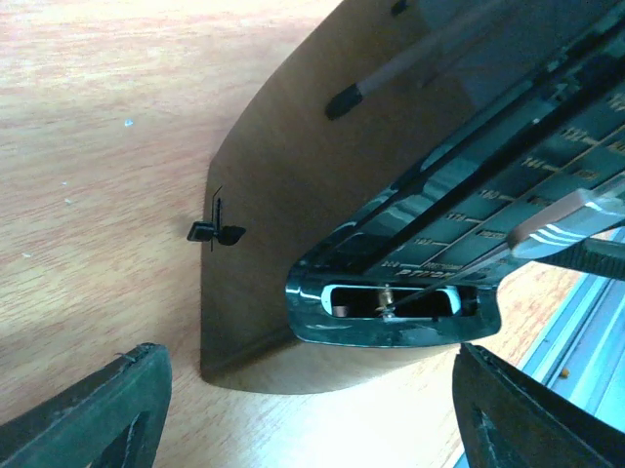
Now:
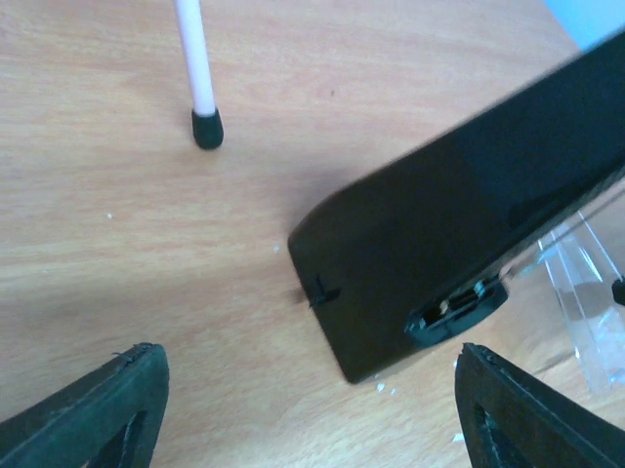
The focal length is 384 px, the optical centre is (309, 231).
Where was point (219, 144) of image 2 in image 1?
out of view
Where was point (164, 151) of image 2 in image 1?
out of view
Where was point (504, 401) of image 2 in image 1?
on the gripper
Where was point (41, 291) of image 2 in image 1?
out of view
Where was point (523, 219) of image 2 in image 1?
moved
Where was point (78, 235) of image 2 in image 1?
out of view
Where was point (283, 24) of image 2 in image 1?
out of view
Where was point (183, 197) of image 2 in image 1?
out of view
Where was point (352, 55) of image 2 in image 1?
out of view
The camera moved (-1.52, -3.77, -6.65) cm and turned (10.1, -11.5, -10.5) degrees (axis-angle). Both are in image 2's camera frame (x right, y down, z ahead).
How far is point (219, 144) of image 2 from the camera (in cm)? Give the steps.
In image 1: out of view, so can't triangulate
Estimated depth ≈ 26.3 cm
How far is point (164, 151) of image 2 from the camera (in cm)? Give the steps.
In image 1: out of view, so can't triangulate
Estimated depth ≈ 25.0 cm
